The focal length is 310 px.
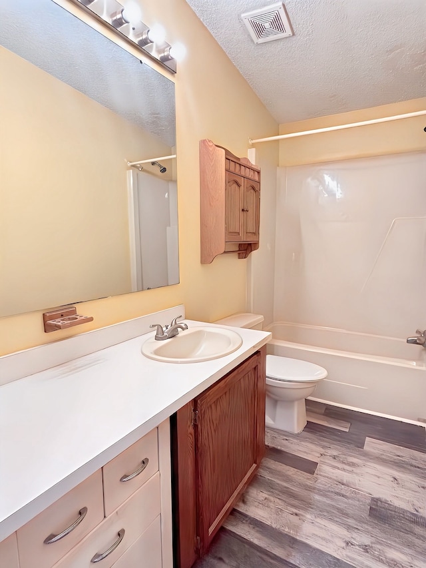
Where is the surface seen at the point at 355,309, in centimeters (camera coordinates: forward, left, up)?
(291, -132, -23)

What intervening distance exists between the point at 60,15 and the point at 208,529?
1979 mm

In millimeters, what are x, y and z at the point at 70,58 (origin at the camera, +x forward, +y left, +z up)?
(1171, 532, 840)

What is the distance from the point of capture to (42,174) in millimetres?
1078

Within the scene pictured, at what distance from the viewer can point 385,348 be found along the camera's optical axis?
9.15ft

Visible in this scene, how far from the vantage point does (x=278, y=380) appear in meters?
2.01

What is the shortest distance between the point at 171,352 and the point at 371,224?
224 centimetres

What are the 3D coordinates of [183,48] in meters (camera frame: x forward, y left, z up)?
(1.72, 0.16, 1.29)

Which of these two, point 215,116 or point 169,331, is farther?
point 215,116

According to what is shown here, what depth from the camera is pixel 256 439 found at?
5.26 feet

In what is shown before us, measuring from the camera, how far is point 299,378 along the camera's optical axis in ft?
6.58

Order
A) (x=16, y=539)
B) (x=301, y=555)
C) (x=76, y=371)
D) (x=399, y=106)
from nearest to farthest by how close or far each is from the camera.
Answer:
1. (x=16, y=539)
2. (x=76, y=371)
3. (x=301, y=555)
4. (x=399, y=106)

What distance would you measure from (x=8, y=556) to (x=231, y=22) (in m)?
2.39

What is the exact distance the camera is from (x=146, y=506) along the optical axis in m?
0.89

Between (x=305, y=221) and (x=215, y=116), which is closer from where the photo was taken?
(x=215, y=116)

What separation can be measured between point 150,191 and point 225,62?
1.20 m

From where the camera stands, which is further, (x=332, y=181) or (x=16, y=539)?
(x=332, y=181)

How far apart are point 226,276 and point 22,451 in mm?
1726

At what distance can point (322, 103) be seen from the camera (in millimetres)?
2590

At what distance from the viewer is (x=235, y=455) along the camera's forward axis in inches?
54.3

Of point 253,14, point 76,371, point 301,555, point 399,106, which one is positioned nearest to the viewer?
point 76,371

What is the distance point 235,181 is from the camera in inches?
78.4

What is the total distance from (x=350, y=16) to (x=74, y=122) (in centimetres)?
163
